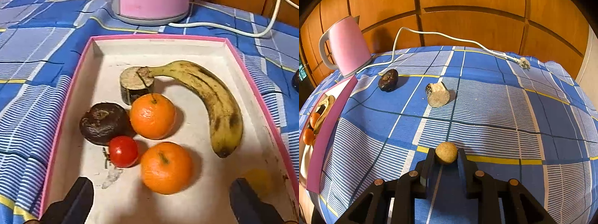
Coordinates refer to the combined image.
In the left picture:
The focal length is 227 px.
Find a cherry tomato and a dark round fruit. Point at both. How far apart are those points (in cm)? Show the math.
Cherry tomato: pixel (123, 152), depth ≈ 16.9 cm
Dark round fruit: pixel (103, 123), depth ≈ 18.4 cm
Gap across the image ≈ 2.9 cm
Depth gap = 18.4 - 16.9 = 1.5 cm
Distance = √(gap across the image² + depth gap²) = √(2.9² + 1.5²) = 3.3 cm
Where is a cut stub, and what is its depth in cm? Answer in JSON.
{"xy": [136, 84], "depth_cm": 21.6}
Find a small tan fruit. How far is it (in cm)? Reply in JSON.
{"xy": [258, 181], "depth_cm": 15.8}
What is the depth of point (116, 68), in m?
0.274
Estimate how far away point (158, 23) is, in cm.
35.4
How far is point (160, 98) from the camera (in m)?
0.191
